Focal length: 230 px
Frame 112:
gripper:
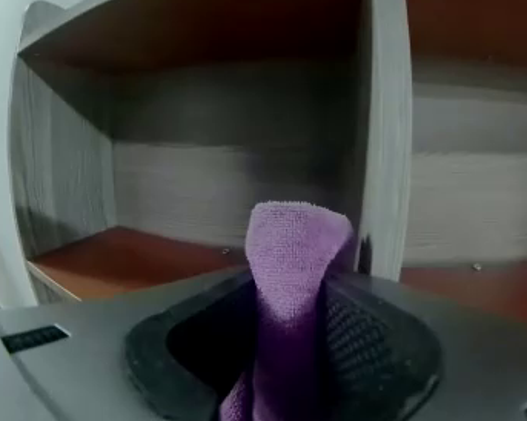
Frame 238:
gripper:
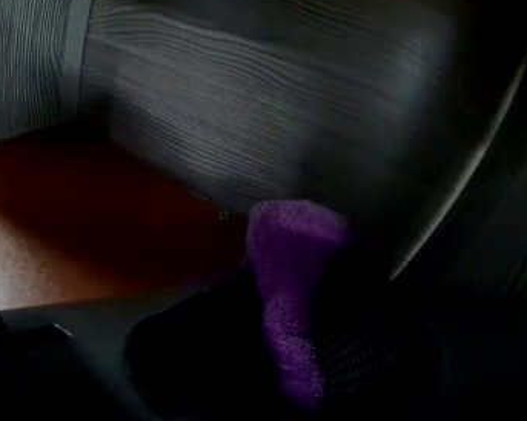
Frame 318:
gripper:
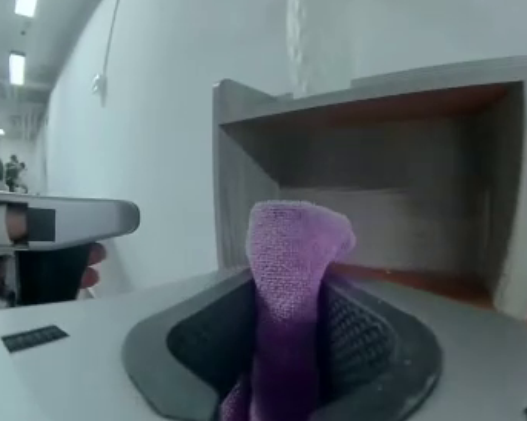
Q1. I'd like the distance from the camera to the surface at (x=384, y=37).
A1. 9.3 in.

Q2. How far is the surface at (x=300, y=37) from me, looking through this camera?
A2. 7.4 in.

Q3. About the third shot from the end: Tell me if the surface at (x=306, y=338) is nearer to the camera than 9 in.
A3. Yep.

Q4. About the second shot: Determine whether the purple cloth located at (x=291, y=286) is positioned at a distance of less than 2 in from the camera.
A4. Nope.

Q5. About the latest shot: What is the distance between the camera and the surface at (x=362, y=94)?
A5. 6.3 in.

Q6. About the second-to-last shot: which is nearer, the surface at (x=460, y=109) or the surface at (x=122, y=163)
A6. The surface at (x=460, y=109).

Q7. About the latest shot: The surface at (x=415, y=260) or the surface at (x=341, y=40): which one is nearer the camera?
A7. The surface at (x=341, y=40).

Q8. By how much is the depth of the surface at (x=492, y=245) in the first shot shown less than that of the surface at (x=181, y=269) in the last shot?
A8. 17.7 in.

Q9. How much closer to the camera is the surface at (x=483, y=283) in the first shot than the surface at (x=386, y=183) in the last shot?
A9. 4.9 in.

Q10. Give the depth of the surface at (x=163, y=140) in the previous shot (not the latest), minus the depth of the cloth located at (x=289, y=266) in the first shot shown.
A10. 2.6 in.

